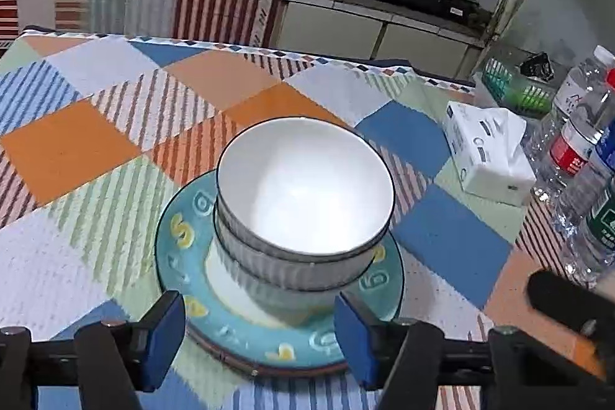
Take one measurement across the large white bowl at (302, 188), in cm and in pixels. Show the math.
True span ≈ 11.4 cm
Opposite edges: (218, 189), (393, 189)
Span in the image = 393 − 218 = 175 px
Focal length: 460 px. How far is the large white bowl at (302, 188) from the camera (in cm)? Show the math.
Depth = focal length × true span ÷ span in the image = 460 × 11.4 ÷ 175 = 30.0 cm
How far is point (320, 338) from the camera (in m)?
0.322
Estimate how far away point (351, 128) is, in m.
0.566
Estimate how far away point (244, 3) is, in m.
1.295
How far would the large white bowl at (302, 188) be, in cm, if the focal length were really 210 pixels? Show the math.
Depth = focal length × true span ÷ span in the image = 210 × 11.4 ÷ 175 = 13.7 cm
